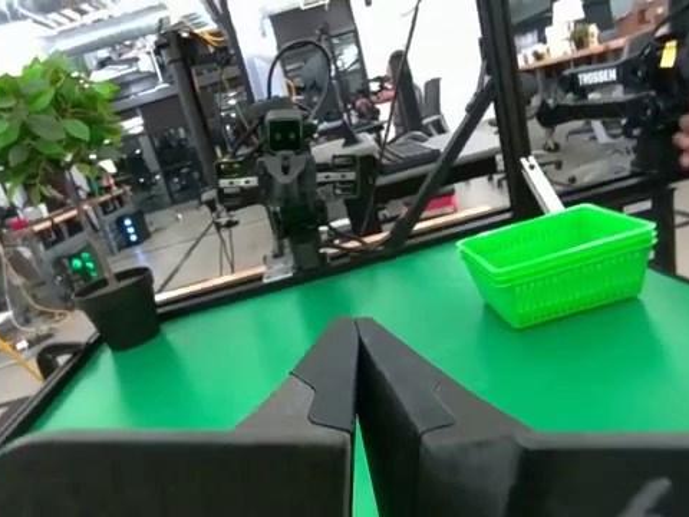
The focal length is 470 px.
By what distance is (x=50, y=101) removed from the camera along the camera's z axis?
21.90 inches

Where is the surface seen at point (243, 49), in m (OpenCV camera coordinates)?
(-0.249, -0.510, 1.121)

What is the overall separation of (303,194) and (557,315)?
322 mm

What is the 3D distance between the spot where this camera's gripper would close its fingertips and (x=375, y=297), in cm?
54.5

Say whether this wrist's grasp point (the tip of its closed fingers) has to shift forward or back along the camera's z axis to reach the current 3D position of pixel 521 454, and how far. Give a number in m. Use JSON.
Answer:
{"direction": "back", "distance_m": 0.073}

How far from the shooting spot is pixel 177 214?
191.88 inches

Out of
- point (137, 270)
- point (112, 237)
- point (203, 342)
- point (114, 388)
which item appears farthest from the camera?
point (112, 237)

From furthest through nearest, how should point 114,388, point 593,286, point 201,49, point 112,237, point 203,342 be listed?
point 112,237, point 201,49, point 203,342, point 114,388, point 593,286

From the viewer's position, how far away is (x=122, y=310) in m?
0.669

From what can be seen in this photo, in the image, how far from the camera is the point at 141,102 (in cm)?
472.6

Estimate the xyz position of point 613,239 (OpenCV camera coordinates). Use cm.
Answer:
(25.0, -1.8, 45.3)

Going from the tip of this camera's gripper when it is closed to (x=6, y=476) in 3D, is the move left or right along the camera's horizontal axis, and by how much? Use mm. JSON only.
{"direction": "left", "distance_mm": 27}

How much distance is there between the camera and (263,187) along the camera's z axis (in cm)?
58.7

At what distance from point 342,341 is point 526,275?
0.398 meters

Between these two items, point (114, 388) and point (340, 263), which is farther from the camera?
point (340, 263)

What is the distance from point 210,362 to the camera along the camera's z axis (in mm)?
584

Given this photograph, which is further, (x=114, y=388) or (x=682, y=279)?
(x=114, y=388)

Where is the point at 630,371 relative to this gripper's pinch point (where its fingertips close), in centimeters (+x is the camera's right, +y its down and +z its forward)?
(22.7, 7.0, 27.8)

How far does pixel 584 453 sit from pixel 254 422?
39 mm

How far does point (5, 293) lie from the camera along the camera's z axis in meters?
3.842

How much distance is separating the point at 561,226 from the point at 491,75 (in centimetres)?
31.2

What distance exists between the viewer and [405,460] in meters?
0.065

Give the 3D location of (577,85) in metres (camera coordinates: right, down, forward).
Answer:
(0.439, -0.327, 0.914)

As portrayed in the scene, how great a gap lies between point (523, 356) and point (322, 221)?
0.434 metres

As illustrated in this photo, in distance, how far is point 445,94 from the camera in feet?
12.813

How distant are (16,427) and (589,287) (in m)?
0.654

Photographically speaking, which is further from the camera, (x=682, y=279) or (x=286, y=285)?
(x=286, y=285)
